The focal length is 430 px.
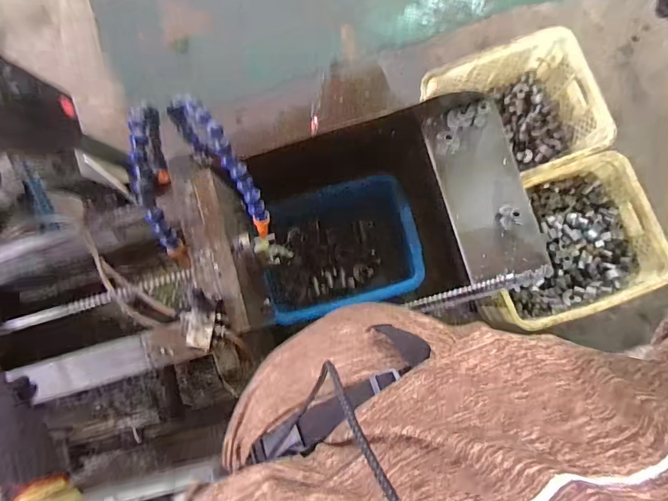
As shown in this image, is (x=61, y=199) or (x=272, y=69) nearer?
(x=61, y=199)

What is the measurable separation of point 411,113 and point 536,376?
60.8 centimetres

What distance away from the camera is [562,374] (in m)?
0.317

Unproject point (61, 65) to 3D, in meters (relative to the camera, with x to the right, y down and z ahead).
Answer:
(-1.070, -0.725, 1.682)

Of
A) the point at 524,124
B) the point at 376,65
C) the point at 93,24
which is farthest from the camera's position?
the point at 93,24

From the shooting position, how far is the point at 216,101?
1.575m

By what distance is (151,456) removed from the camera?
0.785 meters

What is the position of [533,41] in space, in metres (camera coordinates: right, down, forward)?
(0.503, -0.525, 1.077)

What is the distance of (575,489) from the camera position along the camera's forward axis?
8.28 inches

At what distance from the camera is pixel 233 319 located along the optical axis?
0.632 metres

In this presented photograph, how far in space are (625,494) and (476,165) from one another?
0.678 metres

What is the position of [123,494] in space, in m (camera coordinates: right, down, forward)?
(-0.322, 0.373, 0.655)

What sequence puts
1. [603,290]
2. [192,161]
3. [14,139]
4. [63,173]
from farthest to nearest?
[603,290] → [63,173] → [192,161] → [14,139]

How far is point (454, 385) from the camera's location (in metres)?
0.324

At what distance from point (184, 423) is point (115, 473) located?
0.139 metres

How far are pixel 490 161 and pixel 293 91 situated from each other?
1012 mm

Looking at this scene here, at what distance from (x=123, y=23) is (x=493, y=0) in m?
1.455

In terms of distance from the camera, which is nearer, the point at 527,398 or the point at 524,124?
the point at 527,398

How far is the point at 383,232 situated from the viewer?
0.930 meters

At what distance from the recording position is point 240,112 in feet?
5.246

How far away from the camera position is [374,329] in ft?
1.442

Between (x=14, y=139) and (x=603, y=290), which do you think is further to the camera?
(x=603, y=290)

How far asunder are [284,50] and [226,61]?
220mm
